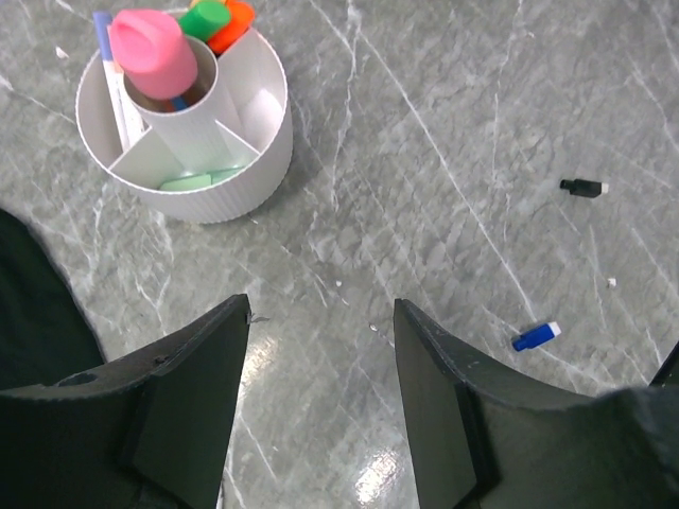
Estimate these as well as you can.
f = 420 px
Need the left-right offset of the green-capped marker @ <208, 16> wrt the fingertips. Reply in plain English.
The side-to-side move that centers the gripper on the green-capped marker @ <208, 16> is 8.1 cm left.
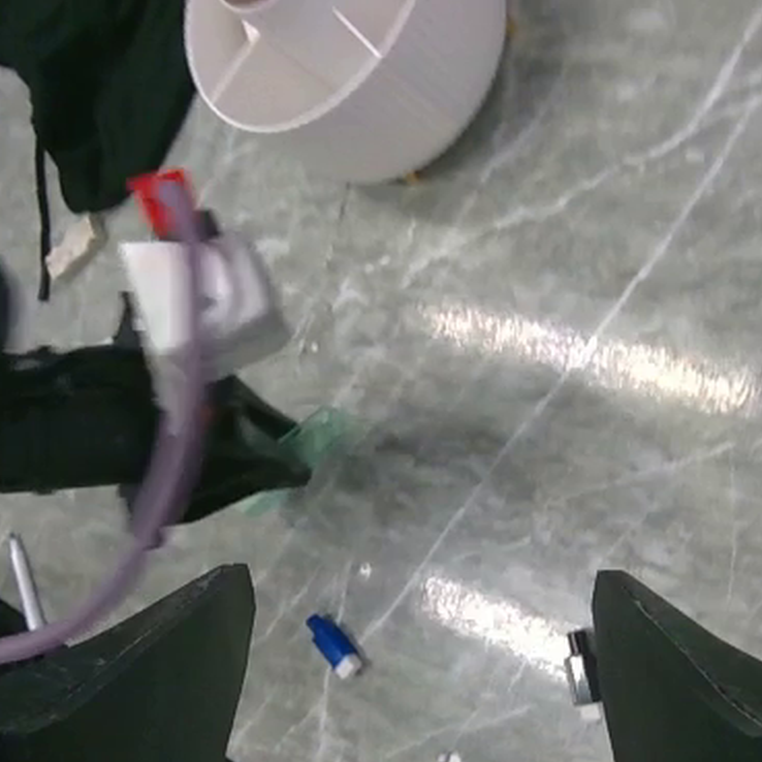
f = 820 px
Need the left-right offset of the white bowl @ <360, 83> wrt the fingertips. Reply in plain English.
The side-to-side move that centers the gripper on the white bowl @ <360, 83> is 3.5 cm left.
